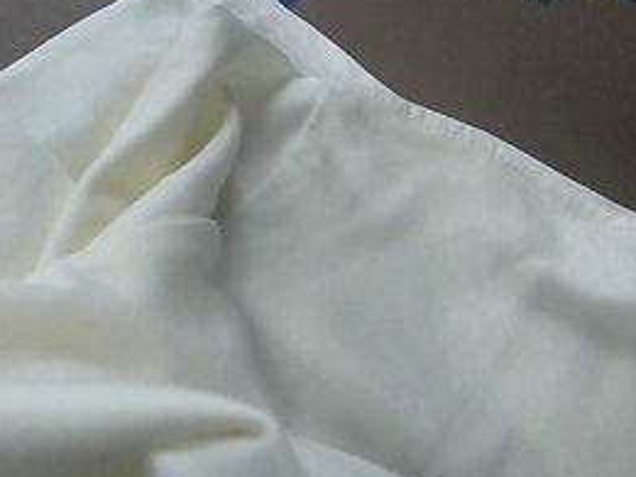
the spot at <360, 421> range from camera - 28.5 cm.
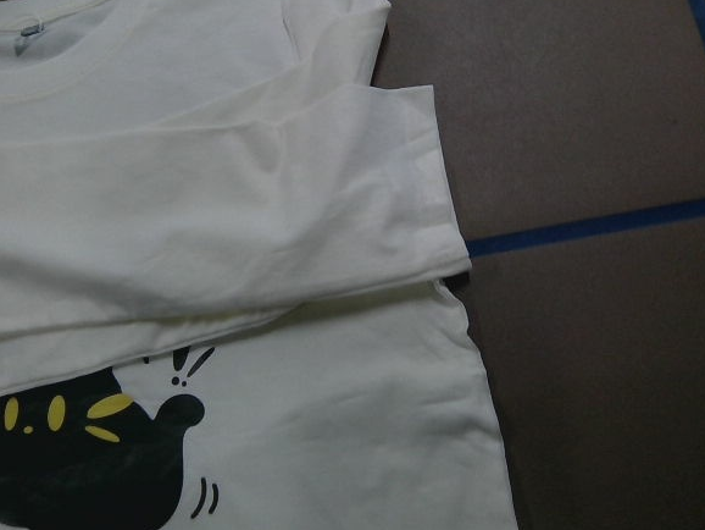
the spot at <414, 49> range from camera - 35.0 cm.
